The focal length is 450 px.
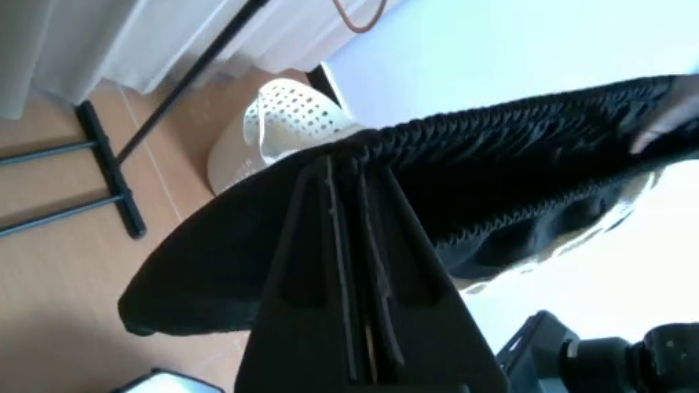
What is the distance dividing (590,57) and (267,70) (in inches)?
42.43

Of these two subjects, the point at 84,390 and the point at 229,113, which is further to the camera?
the point at 229,113

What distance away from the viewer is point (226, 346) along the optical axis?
1.242m

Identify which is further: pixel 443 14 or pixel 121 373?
pixel 443 14

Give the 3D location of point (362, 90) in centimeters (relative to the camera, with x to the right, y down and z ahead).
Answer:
(4.8, -41.7, 176.5)

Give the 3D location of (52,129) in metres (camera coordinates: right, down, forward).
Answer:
(-0.793, -0.179, 1.131)

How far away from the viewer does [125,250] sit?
3.780 feet

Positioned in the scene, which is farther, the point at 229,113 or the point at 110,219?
the point at 229,113

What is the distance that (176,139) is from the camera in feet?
4.579

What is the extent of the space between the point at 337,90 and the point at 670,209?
45.76 inches

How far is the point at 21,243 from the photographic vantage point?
98.7 cm

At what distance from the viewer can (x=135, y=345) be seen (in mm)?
1074

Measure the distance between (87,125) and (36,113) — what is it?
125mm

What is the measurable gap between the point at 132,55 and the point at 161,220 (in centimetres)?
46.2

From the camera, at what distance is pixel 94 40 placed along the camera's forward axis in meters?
0.988

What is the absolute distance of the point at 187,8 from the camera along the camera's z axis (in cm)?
104.6

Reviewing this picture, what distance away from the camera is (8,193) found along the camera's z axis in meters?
1.004

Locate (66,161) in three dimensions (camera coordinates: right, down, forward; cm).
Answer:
(-75.1, -9.3, 112.7)

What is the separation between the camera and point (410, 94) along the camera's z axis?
166.5 centimetres

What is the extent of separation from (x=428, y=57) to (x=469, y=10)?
0.197m

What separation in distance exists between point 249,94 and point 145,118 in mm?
460
